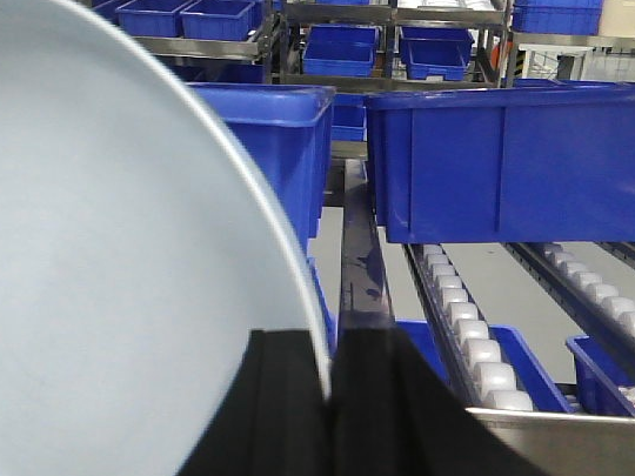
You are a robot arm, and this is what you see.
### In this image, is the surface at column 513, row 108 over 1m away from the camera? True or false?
False.

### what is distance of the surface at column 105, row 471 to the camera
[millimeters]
165mm.

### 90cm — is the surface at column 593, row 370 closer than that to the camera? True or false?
False.

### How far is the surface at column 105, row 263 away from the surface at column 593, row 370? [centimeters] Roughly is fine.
126cm.

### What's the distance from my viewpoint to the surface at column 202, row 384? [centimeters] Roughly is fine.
16cm.

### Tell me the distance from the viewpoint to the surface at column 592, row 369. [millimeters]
1230mm.

